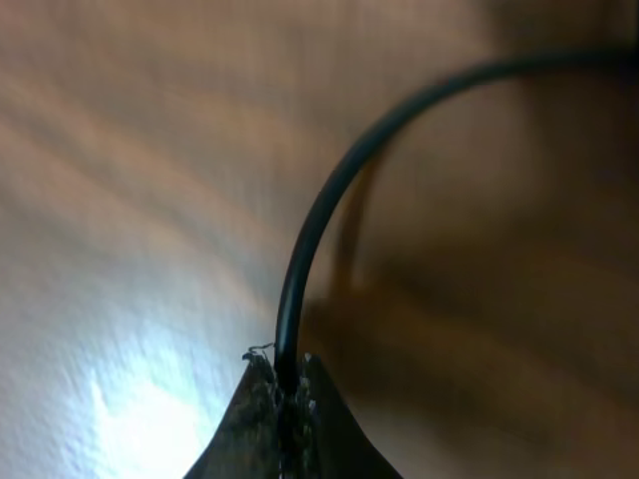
Tell me the distance from the camera to the spot at pixel 308,343. In mm, please. Roughly is fine. Return JSON.
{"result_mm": 113}

Based on this photo, what's the distance between the spot at pixel 195,387 and the spot at pixel 244,101? In mm, please. Roughly is fine. Return JSON.
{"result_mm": 76}

I'd like the distance from the camera to the spot at pixel 430,261. In mm, please. Roughly is fine. Return JSON.
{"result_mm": 112}

Along the viewing direction, how far away is the spot at pixel 531,194? In mm, please. Roughly is fine. Return JSON.
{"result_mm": 111}

Camera-to-spot at pixel 124,347 range? In mm, please. Roughly is fine. Return JSON.
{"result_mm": 113}

Quick check: how far is the spot at pixel 430,261 from the spot at pixel 124,347? In mm, please. Roughly is fine. Return JSON.
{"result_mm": 84}

